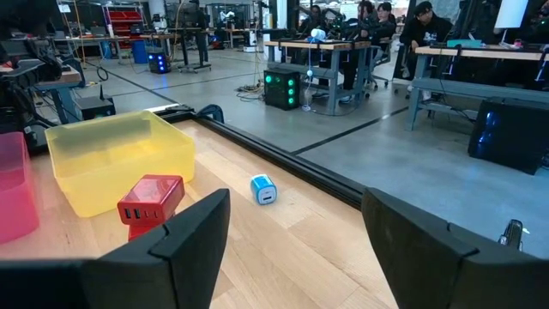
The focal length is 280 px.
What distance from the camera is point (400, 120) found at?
310.9cm

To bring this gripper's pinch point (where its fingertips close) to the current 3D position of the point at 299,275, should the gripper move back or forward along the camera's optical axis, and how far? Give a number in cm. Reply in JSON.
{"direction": "forward", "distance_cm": 17.4}

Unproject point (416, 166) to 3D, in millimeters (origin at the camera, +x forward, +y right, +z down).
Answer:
(2152, 1109, 104)

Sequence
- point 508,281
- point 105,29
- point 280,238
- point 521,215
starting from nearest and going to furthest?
point 508,281, point 280,238, point 521,215, point 105,29

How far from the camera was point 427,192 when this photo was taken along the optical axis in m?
1.84

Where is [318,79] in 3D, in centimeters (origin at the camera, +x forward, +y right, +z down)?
(359.5, 58.2, -95.6)

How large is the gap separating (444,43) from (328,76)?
1.19 m

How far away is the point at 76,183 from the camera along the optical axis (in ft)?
1.18

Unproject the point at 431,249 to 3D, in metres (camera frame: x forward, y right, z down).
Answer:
(0.067, 0.038, 0.023)

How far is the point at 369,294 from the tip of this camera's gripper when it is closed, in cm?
20.5

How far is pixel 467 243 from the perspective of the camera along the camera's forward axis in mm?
63

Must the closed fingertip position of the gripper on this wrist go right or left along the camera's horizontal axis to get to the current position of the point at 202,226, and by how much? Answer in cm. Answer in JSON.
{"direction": "left", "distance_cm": 3.0}

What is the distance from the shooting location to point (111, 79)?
4734mm

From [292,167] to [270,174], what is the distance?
4.0 centimetres

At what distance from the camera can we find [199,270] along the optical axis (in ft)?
0.24

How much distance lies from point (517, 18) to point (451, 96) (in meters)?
0.82

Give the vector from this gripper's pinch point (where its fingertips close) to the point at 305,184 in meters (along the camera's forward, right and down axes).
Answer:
(0.334, 0.041, 0.030)

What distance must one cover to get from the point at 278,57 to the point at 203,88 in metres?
1.36

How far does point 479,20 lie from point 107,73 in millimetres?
5148

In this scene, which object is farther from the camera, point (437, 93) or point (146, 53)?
point (146, 53)

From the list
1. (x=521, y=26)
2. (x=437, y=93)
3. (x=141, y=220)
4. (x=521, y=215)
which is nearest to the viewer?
(x=141, y=220)

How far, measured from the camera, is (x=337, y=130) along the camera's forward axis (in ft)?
9.36

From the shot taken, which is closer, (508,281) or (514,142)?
(508,281)

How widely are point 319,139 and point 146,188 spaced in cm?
246.0

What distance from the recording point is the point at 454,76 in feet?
8.44

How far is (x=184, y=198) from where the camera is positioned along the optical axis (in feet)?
1.36

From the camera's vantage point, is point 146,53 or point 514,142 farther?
point 146,53
